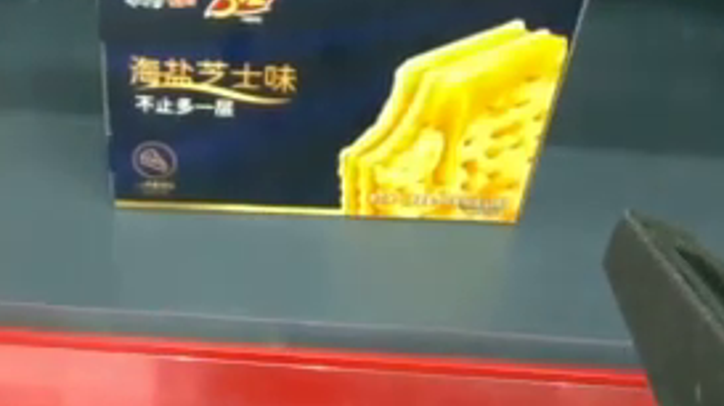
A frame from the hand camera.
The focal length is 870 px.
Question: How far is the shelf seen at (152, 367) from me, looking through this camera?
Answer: 28.0 cm

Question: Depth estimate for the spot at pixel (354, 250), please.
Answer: 32.1 cm

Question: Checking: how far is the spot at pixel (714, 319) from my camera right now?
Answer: 11.1 cm

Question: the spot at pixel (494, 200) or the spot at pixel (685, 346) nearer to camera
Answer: the spot at pixel (685, 346)

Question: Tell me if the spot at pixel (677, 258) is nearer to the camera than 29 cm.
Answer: yes

